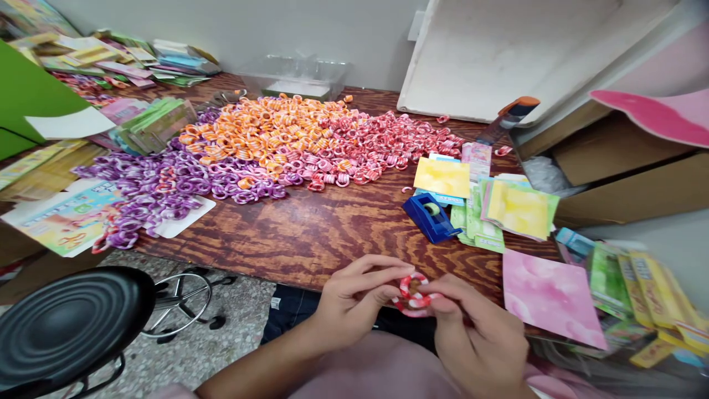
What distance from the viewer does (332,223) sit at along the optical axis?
0.461 m

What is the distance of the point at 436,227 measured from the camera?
1.357 feet

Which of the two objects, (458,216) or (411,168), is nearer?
(458,216)

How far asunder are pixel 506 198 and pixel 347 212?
16.97 inches

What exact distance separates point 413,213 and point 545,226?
0.315m

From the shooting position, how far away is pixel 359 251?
42.0cm

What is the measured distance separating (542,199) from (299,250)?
66.6 centimetres

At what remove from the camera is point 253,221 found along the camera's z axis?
1.499 feet

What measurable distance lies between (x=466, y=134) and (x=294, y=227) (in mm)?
827

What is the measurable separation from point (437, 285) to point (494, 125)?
79.3cm

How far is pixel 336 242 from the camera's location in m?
0.431

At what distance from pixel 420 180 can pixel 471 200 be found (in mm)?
150

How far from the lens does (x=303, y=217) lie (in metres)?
0.470

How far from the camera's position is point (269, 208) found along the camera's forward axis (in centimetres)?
48.4

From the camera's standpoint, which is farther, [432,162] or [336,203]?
[432,162]

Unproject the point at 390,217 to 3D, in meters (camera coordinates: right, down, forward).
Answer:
(0.119, 0.057, 0.478)

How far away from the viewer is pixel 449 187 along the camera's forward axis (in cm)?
49.9

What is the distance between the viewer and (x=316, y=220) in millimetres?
466

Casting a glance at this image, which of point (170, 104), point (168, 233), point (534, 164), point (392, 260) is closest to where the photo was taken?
point (392, 260)

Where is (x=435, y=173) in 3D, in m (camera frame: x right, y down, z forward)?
(0.271, -0.113, 0.531)

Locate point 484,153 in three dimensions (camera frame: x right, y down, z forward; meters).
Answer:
(0.504, -0.236, 0.640)

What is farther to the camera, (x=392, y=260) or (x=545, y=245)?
(x=545, y=245)

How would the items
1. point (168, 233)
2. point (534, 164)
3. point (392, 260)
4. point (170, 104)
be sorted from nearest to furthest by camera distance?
point (392, 260) → point (168, 233) → point (170, 104) → point (534, 164)
